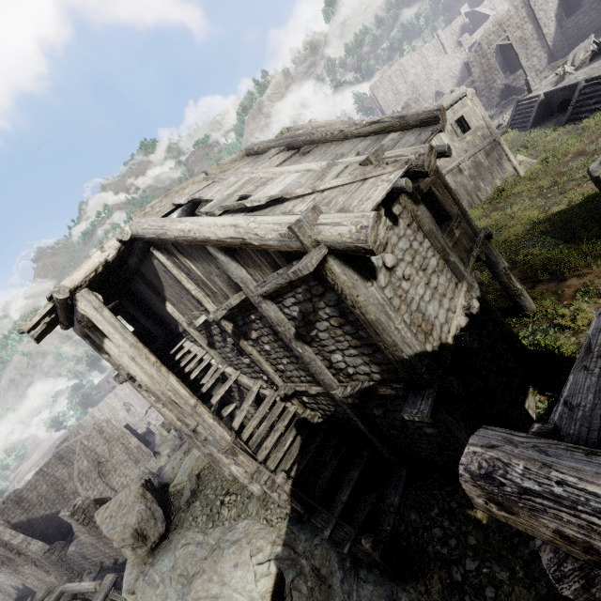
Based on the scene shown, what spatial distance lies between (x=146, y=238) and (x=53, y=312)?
2933 mm

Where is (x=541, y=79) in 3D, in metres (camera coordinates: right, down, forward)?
(24.79, -22.76, 30.92)

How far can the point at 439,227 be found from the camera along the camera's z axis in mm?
7309

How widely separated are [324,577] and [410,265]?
289 inches

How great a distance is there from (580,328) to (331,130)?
804 centimetres

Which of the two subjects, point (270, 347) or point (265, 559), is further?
point (265, 559)

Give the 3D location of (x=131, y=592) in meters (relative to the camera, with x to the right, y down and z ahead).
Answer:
(-6.22, 10.76, 11.09)

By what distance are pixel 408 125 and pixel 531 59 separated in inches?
1662

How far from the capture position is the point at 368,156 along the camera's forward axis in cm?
573

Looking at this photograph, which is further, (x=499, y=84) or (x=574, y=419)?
(x=499, y=84)

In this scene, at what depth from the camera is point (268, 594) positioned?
25.9ft

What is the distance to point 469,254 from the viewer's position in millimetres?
7238

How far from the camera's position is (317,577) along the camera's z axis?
23.1 ft

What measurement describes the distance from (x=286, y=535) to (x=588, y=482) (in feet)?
32.1

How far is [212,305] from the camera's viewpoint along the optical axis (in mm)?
8117

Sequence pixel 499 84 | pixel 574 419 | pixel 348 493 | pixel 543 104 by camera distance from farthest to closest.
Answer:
pixel 499 84 → pixel 543 104 → pixel 348 493 → pixel 574 419

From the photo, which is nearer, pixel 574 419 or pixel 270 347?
pixel 574 419

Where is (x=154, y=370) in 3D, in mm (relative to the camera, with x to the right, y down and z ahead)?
(-3496, 1675, 7195)

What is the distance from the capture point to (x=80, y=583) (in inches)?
609

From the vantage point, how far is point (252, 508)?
33.4ft

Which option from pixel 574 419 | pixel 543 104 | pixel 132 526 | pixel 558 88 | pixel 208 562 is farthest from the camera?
pixel 543 104

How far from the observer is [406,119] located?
6.96 m

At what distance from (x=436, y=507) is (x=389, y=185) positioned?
257 inches
